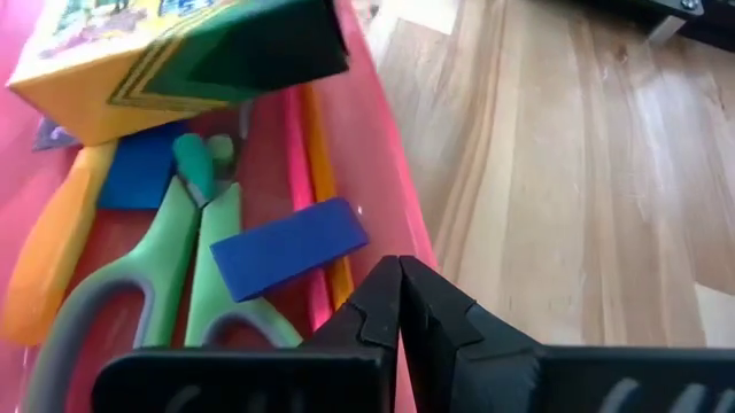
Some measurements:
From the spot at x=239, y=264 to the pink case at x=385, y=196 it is 5.9 centimetres.
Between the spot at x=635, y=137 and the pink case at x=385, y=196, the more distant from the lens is the spot at x=635, y=137.
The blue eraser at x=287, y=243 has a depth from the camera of 12.7 centimetres.
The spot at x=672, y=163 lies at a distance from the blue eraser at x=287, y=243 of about 18.4 centimetres.
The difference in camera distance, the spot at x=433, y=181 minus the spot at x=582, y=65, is -5.1 centimetres.
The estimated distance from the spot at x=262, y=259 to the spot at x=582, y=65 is 19.4 centimetres.
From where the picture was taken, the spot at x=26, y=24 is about 14.8 centimetres away.
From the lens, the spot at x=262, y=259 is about 12.4 centimetres away.
